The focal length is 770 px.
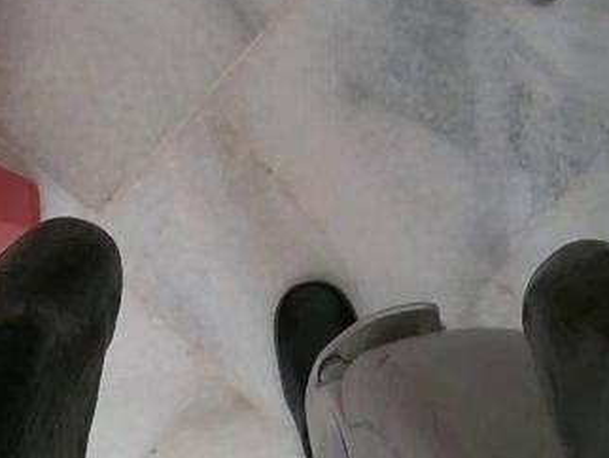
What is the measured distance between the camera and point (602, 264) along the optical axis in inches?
3.69

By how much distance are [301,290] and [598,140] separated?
271 mm

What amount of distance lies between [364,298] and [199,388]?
0.507 feet

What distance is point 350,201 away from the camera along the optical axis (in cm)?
63.7

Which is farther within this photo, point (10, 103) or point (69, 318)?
point (10, 103)

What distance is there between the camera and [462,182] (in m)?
0.64

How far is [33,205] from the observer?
62.3 centimetres

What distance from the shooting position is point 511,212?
63.9 centimetres

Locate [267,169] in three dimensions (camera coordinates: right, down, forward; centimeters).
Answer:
(-3.2, -4.8, 63.6)

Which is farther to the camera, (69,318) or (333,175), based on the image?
(333,175)

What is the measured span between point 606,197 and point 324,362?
400 mm

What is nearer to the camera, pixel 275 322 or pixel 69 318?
pixel 69 318

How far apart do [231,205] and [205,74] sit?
0.358 ft

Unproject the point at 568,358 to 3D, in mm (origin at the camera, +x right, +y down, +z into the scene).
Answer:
(30, 15, 91)

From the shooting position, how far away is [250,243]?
63.5cm

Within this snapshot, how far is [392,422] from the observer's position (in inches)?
8.31

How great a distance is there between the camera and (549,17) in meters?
0.64

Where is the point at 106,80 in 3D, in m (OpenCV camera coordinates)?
(-0.164, -0.122, 0.632)

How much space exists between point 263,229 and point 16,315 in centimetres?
56.2

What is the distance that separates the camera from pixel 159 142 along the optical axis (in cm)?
63.4

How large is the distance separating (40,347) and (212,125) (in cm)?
57.5
